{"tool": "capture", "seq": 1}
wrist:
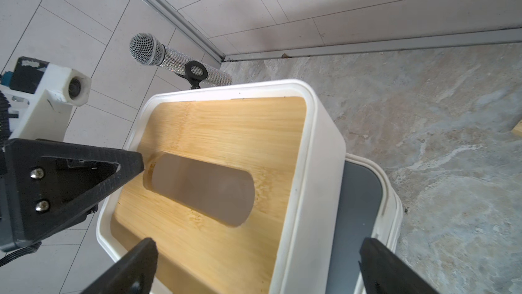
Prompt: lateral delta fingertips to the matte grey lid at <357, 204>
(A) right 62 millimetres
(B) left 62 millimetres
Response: A

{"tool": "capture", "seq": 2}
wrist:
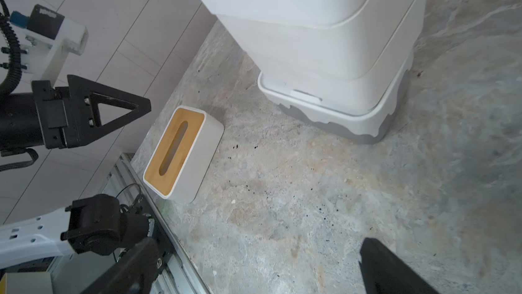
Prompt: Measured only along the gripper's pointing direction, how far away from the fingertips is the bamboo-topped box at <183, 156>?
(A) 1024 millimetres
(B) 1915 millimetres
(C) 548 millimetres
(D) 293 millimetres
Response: D

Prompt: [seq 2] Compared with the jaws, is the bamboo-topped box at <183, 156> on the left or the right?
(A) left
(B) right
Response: A

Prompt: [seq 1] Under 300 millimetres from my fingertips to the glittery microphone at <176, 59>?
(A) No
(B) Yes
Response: A

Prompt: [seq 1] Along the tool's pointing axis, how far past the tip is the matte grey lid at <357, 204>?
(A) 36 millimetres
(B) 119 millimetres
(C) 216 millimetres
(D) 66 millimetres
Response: A

